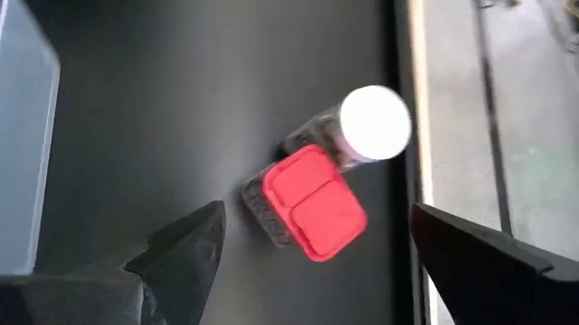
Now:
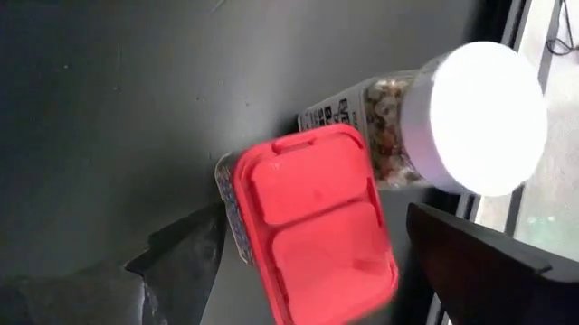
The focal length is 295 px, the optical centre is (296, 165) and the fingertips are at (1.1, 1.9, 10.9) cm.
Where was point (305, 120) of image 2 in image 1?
[287, 143]
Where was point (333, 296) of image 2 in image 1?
[332, 233]
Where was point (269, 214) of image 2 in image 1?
[286, 202]
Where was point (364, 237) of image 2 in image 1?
[338, 199]
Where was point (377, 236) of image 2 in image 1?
[347, 196]
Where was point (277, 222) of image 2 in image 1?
[292, 205]
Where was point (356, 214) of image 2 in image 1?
[331, 188]
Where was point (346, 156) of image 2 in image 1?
[316, 161]
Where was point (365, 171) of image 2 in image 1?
[328, 165]
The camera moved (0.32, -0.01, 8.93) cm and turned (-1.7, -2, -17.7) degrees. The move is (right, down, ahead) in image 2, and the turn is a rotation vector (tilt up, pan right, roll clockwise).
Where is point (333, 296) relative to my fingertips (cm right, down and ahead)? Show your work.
Match in image 1: (332, 233)
Lens distortion: small
Corrected for the turn = (332, 233) rotated by (1.7, 2, 17.7) degrees = (321, 233)
Shift in y = 233 - 296 = -63 px
Pixels from centre = 233 - 165 = 68 px
Depth = (focal length · move down - pixels from centre · move ahead) / shift = (295 · (-0.01) - 68 · 8.93) / (-63) = (-2.95 - 607.24) / (-63) = -610.19 / (-63) = 9.7 cm
Right of the camera = (x - centre x) · depth / focal length = (333 - 296) · 9.7 / 295 = 1.2 cm
Down from the camera = (y - centre y) · depth / focal length = (296 - 165) · 9.7 / 295 = 4.3 cm
Offset = (right, down, depth) - fingertips = (1.2, 4.3, 9.7) - (1.1, 1.9, 10.9) = (0.1, 2.4, -1.2) cm
Between the fingers? no
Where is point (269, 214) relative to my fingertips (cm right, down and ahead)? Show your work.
Match in image 1: (286, 202)
Lens distortion: small
Corrected for the turn = (286, 202) rotated by (1.7, 2, 17.7) degrees = (287, 190)
Shift in y = 190 - 214 = -24 px
Pixels from centre = 190 - 165 = 25 px
Depth = (focal length · move down - pixels from centre · move ahead) / shift = (295 · (-0.01) - 25 · 8.93) / (-24) = (-2.95 - 223.25) / (-24) = -226.2 / (-24) = 9.4 cm
Right of the camera = (x - centre x) · depth / focal length = (269 - 296) · 9.4 / 295 = -0.9 cm
Down from the camera = (y - centre y) · depth / focal length = (214 - 165) · 9.4 / 295 = 1.6 cm
Offset = (right, down, depth) - fingertips = (-0.9, 1.6, 9.4) - (1.1, 1.9, 10.9) = (-2.0, -0.3, -1.5) cm
Between the fingers? yes
